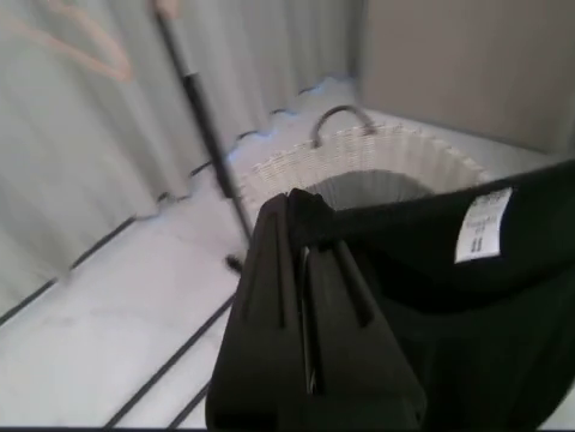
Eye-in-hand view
Prompt: camera to pixel (129, 318) distance pls
A: 237 centimetres
B: 123 centimetres
Response: B: 123 centimetres

Prompt: what is distance of pixel (439, 24) to the camera
A: 72 centimetres
B: 140 centimetres
C: 37 centimetres
Response: B: 140 centimetres

Prompt: In terms of distance from the camera, by what margin does pixel (266, 63) exceed pixel (187, 381)?
A: 36 centimetres
B: 59 centimetres
Response: B: 59 centimetres

Prompt: Give me the depth of pixel (274, 29).
A: 90 centimetres
B: 158 centimetres
Response: B: 158 centimetres

Prompt: Compute the depth of pixel (131, 384) in camera coordinates.
A: 399 centimetres
B: 108 centimetres
C: 208 centimetres
Response: B: 108 centimetres

Prompt: Can you tell if pixel (228, 288) is more than 60 centimetres away from the camera?
A: No
B: Yes
Response: B: Yes

